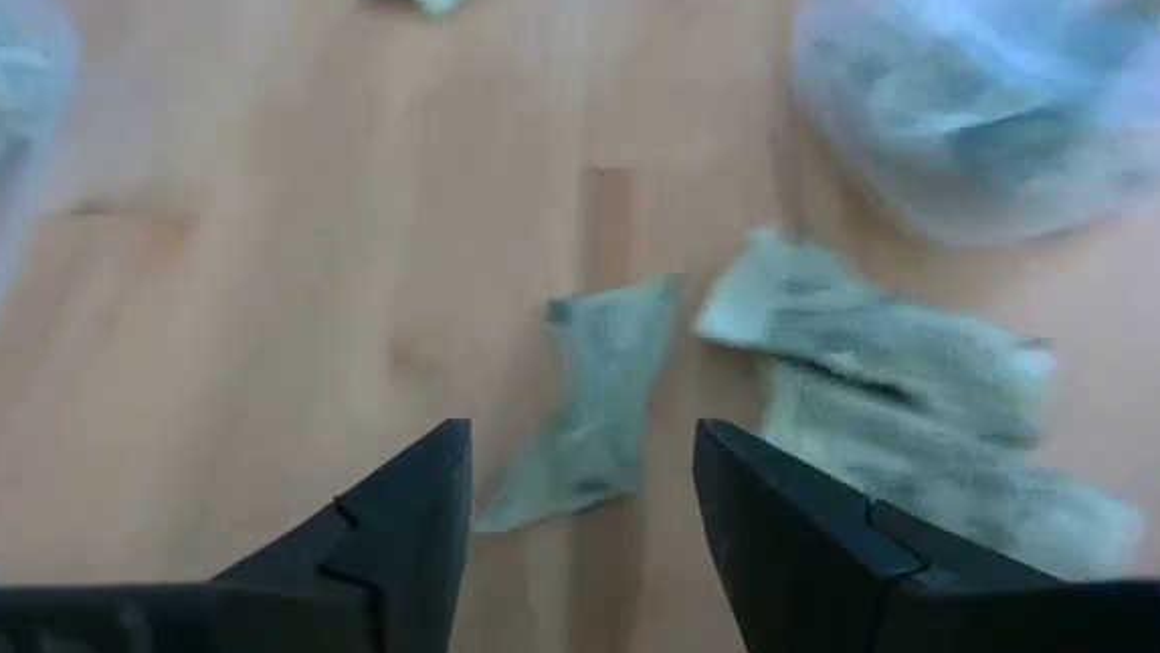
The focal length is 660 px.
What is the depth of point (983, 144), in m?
0.11
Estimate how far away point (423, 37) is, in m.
0.17
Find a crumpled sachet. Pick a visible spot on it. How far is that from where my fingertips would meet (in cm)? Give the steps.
Where the fingertips would meet: pixel (597, 456), depth ≈ 10.9 cm
Crumpled sachet: pixel (591, 409), depth ≈ 11.2 cm
Ahead = object depth - fingertip depth = 11.2 - 10.9 = 0.3 cm
Right of the fingertips ≈ -0.1 cm
Down from the fingertips ≈ -0.7 cm
Total distance = sqrt(ahead^2 + right^2 + down^2) = sqrt(0.3^2 + (-0.1)^2 + (-0.7)^2) = 0.8 cm
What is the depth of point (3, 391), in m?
0.14
